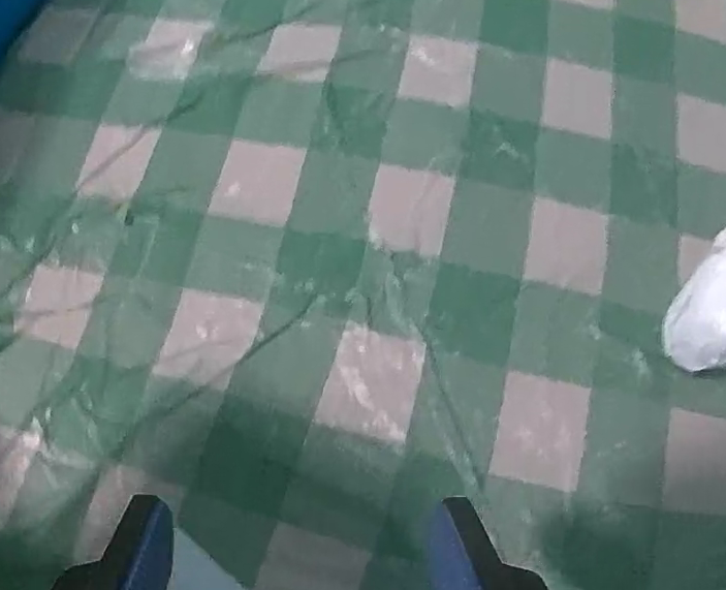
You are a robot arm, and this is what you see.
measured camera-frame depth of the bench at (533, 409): 19.7 centimeters
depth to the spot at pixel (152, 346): 20.6 centimeters
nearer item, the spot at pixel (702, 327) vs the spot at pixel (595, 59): the spot at pixel (702, 327)
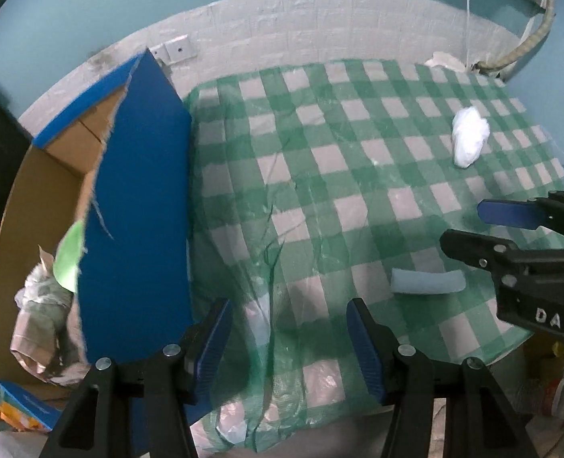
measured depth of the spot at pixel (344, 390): 14.6 centimeters
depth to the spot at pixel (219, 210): 21.2 centimeters
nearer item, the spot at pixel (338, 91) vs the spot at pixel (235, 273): the spot at pixel (235, 273)
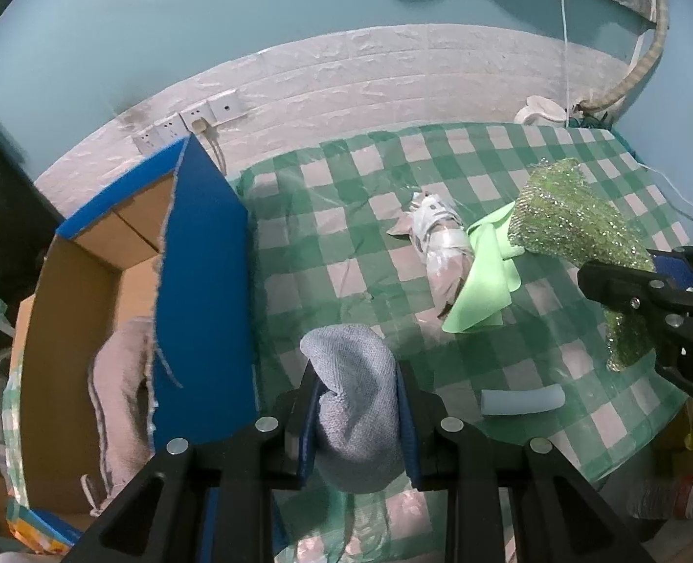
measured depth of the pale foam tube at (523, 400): 17.8 centimeters
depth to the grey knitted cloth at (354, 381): 9.9 centimeters
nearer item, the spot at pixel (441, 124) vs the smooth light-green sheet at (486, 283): the smooth light-green sheet at (486, 283)
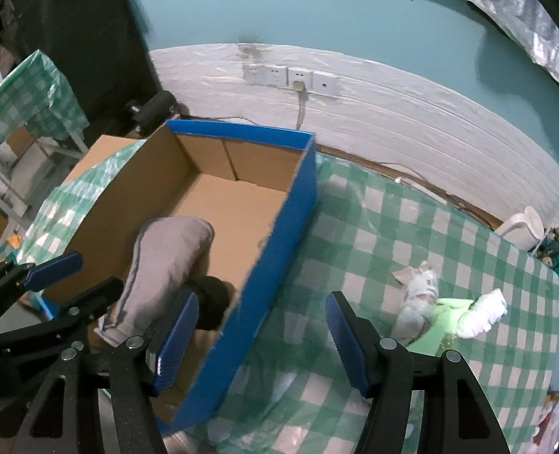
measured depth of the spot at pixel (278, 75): 69.8 centimeters
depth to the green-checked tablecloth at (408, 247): 30.3 centimeters
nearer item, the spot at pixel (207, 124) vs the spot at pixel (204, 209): the spot at pixel (207, 124)
